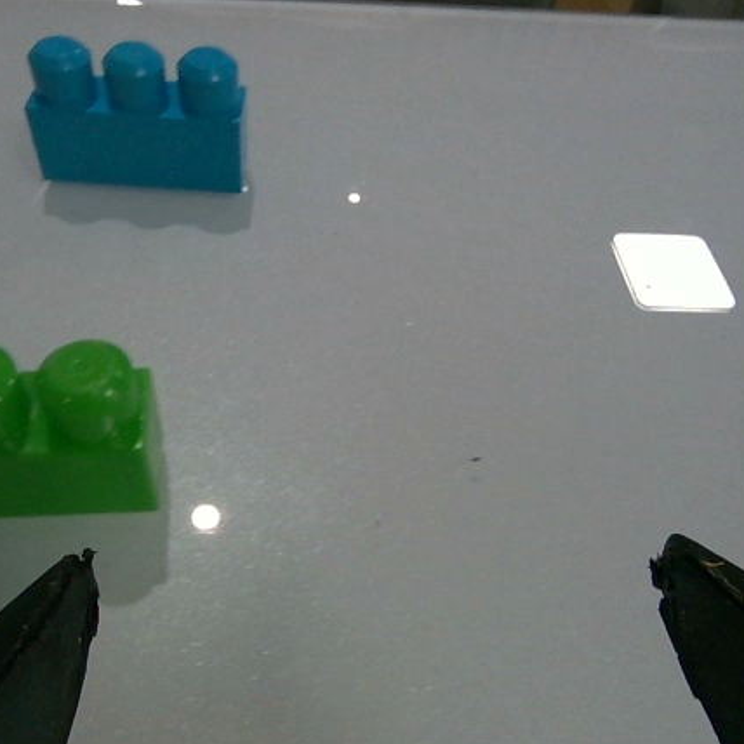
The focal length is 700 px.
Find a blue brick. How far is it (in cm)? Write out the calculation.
Location: (136, 117)
Endpoints: (26, 107), (240, 121)
Apparent size = sqrt((240 - 26)^2 + (121 - 107)^2) = 214 px
Real size ≈ 9.4 cm
Distance = focal length * real size / apparent size = 700 * 9.4 / 214 = 30.7 cm
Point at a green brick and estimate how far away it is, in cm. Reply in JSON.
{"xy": [44, 430], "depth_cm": 19.8}
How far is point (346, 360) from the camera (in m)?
0.280
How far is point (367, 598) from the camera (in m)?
0.220
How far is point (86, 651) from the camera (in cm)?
9.7
